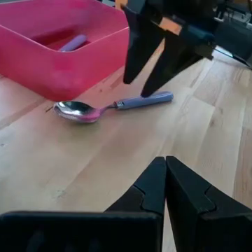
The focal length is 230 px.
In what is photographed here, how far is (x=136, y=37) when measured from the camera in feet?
0.779

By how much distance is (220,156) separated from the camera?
0.247m

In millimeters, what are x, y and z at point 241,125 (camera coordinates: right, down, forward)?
(161, -1, 302)

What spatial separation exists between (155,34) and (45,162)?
173 mm

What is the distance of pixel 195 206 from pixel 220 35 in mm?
149

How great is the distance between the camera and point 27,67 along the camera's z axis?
250mm

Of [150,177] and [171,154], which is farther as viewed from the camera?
[171,154]

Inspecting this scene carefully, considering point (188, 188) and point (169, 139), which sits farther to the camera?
point (169, 139)

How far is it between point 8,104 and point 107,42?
0.424 ft

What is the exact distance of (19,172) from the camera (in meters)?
0.192

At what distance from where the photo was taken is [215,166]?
0.235 m

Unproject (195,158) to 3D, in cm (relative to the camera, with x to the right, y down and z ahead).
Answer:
(7.5, 3.5, 23.9)

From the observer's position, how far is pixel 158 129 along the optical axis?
0.863 feet

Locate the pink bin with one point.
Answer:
(46,42)

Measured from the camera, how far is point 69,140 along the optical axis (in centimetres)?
22.7

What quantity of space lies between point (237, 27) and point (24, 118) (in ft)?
0.693

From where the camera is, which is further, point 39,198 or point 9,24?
point 9,24

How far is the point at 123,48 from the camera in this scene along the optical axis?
1.069 ft
